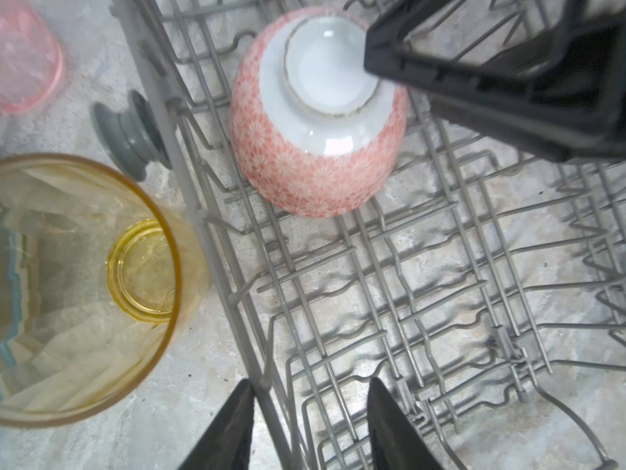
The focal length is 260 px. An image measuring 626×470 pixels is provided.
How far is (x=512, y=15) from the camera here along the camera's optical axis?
0.716 feet

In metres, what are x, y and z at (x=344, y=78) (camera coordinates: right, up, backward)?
(0.015, 0.070, -0.128)

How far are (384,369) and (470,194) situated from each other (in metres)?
0.142

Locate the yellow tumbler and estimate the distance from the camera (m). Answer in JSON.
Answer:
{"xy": [59, 285], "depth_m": 0.164}

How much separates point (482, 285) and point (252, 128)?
195mm

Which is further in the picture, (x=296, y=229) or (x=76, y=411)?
(x=296, y=229)

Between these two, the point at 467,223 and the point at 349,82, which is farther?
the point at 467,223

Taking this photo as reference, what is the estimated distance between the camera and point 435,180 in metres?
0.203

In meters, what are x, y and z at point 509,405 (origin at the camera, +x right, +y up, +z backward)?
(0.153, -0.124, -0.202)

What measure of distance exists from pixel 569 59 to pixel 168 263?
199mm

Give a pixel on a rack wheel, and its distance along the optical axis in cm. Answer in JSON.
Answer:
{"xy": [132, 134], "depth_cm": 9.7}

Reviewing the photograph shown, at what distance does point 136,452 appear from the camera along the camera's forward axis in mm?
165

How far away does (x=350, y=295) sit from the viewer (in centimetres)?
18.9

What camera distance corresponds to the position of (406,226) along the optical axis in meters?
0.194

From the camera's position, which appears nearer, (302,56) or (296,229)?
(302,56)

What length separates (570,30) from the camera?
63 mm

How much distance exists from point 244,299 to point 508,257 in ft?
0.668

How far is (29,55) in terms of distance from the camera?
14.6 centimetres

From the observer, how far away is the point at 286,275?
0.179 meters
